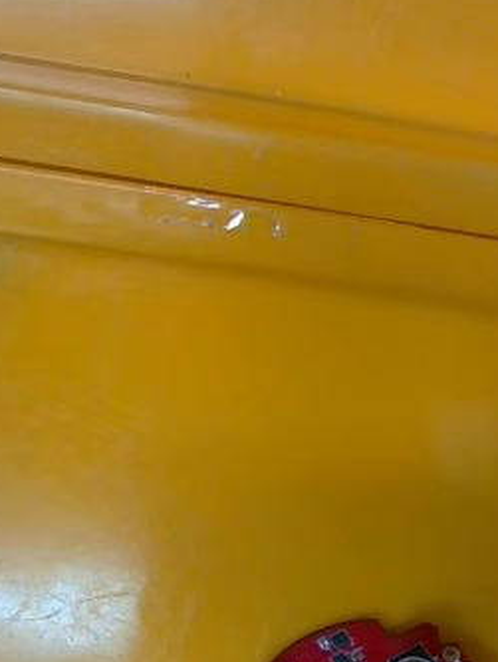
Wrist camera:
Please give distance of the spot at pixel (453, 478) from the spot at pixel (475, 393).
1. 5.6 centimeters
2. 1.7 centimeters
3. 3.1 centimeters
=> 3
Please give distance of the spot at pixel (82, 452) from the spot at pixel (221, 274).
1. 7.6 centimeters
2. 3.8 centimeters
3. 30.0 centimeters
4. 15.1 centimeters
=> 1
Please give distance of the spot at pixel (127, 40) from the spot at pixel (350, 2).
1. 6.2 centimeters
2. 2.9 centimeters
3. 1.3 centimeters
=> 1
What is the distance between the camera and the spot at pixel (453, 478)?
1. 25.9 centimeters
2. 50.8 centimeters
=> 1
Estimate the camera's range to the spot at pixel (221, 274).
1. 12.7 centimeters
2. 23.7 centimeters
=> 2
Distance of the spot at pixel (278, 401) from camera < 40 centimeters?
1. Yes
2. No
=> 1
